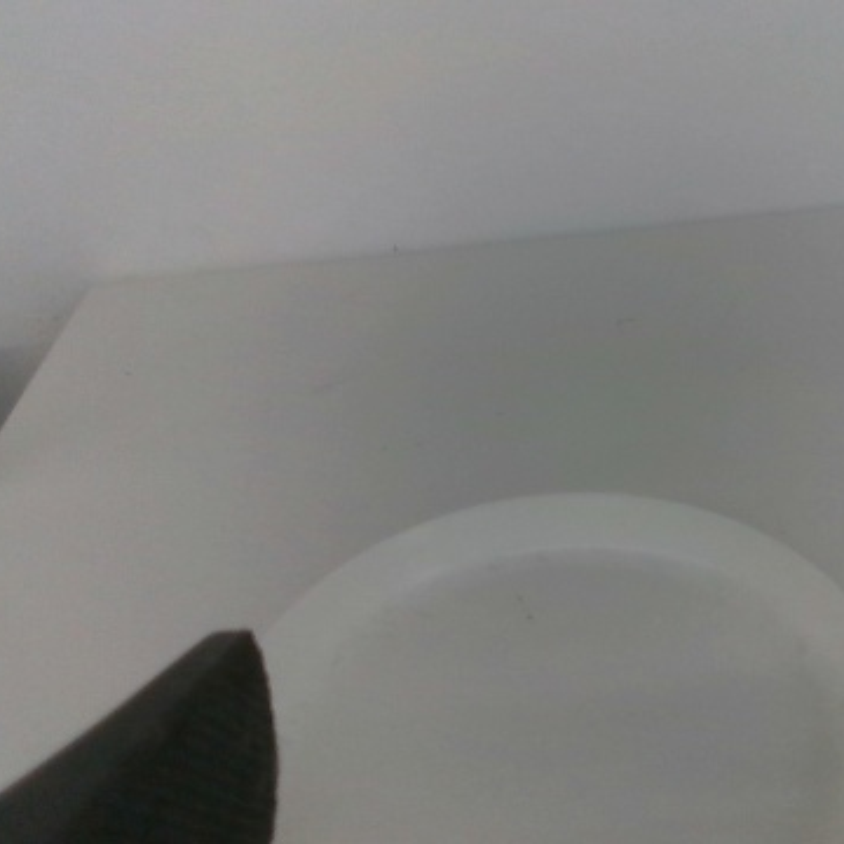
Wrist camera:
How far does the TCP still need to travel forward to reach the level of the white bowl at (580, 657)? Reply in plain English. Roughly 0.178 meters ahead of the tips.
